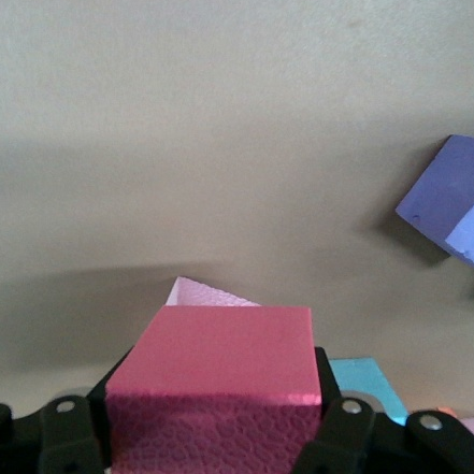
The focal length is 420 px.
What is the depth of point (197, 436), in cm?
11.4
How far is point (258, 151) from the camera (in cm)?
24.7
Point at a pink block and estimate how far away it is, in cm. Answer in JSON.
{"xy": [214, 392], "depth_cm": 11.2}
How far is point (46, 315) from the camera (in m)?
0.262
